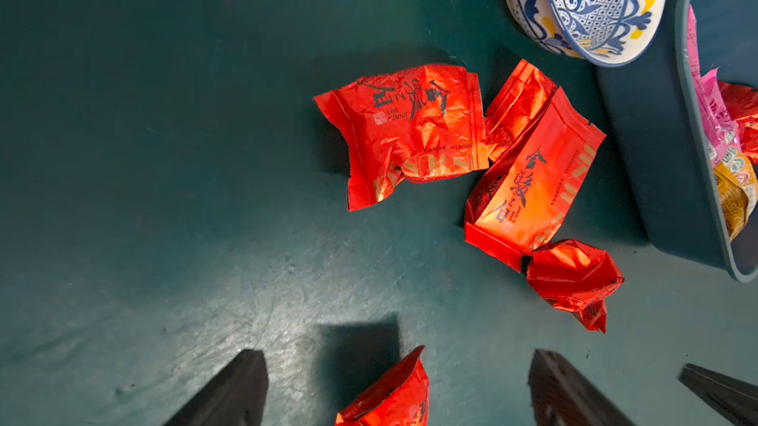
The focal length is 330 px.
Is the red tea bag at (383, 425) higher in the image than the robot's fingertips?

nope

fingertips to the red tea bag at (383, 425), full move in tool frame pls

left: 0.3 inches, down: 2.8 inches and forward: 1.0 inches

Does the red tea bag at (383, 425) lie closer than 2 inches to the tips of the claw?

nope

